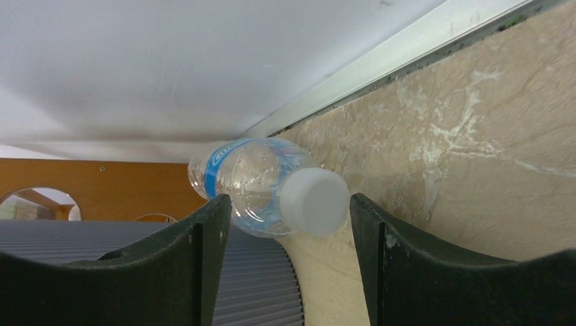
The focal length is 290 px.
Would you mind estimating how wide the white cap is?
Answer:
0.033 metres.
How far are the metal rail at x=407, y=47 and the white cap at x=314, y=202 from each other?
Answer:
0.094 metres.
